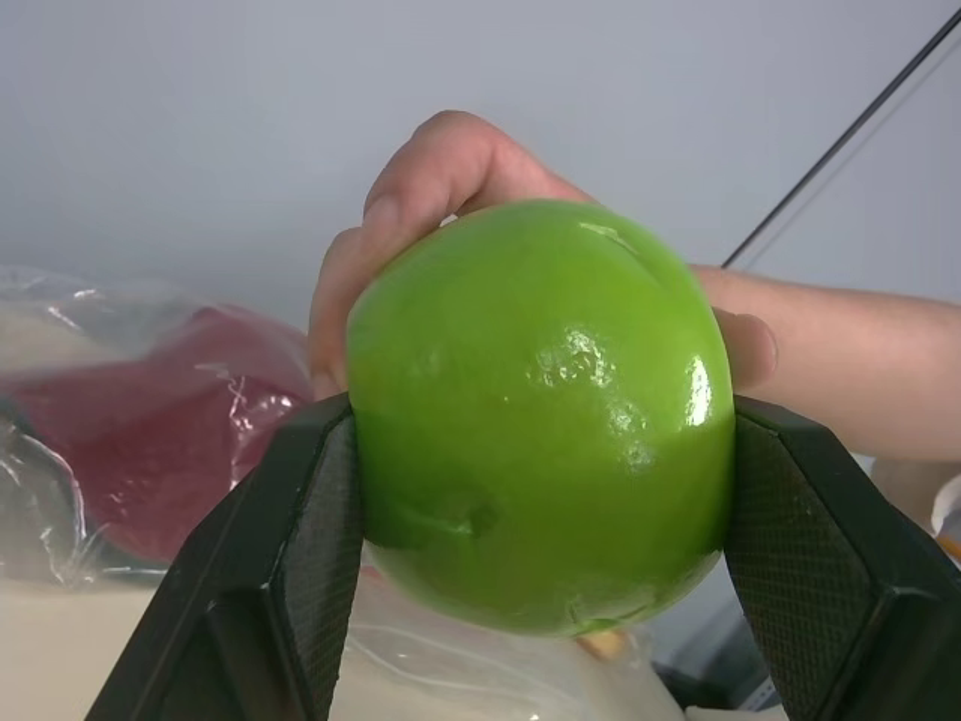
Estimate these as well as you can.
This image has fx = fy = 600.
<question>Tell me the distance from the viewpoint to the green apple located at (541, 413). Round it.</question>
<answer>The depth is 8 cm.</answer>
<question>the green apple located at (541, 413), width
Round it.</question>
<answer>I'd estimate 6 cm.</answer>
